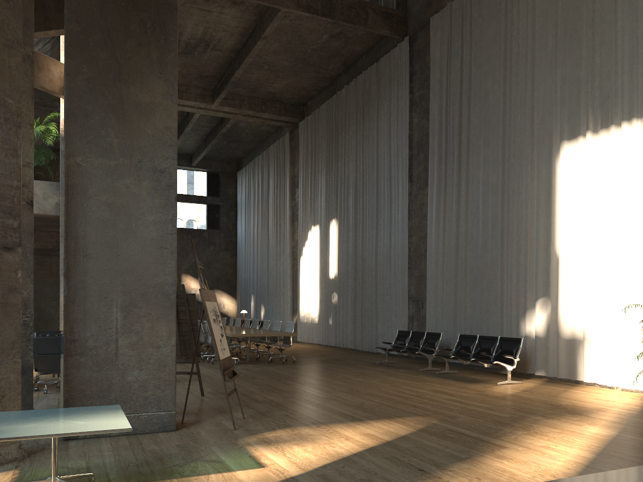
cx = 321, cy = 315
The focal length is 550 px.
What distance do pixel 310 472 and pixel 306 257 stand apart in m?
16.9

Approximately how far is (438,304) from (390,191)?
387 cm

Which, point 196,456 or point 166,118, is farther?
point 166,118

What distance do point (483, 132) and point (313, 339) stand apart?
1045 centimetres

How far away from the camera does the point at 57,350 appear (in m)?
8.37

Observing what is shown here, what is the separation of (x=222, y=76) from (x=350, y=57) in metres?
4.55

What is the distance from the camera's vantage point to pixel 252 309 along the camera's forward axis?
27.0 metres

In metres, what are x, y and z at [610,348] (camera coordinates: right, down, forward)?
(4.83, 0.55, 9.23)

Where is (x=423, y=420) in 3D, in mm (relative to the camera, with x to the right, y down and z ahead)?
(1224, 1255, 6620)

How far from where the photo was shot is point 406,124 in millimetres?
14896

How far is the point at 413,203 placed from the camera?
584 inches

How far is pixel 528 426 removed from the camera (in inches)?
248

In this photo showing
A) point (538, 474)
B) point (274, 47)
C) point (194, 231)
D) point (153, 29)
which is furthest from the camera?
point (194, 231)

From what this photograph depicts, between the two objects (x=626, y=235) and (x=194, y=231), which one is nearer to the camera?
(x=626, y=235)

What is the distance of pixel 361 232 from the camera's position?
17.1 meters

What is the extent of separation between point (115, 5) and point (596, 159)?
7.93 m

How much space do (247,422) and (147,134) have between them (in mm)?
3339

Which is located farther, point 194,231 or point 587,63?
point 194,231

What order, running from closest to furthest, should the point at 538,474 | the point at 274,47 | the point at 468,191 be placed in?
the point at 538,474
the point at 468,191
the point at 274,47

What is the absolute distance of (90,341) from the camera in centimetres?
554

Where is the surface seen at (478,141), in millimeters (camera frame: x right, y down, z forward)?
(3486, -3859, 12229)

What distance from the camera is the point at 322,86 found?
1988 centimetres

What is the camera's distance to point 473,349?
11.1 m
